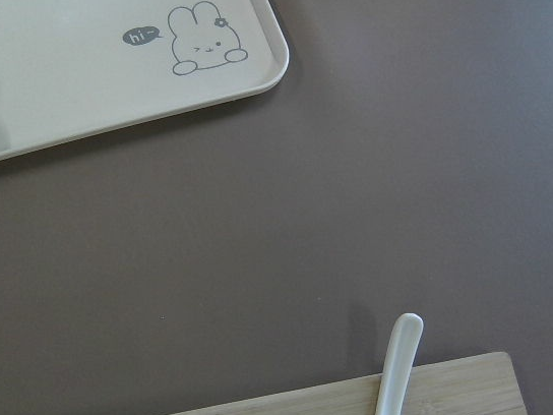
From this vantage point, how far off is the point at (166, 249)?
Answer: 31.3 centimeters
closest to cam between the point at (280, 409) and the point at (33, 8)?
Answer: The point at (280, 409)
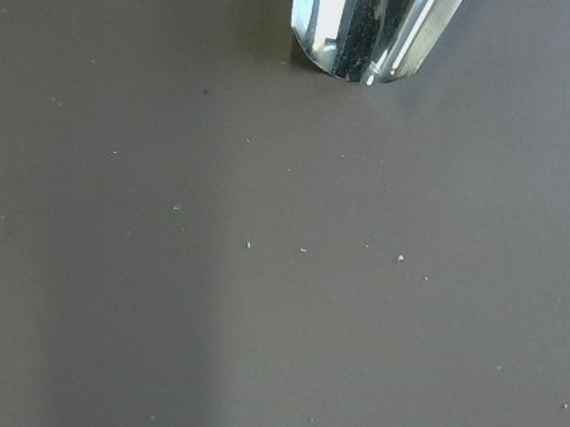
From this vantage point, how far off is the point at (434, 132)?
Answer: 33.6 centimeters
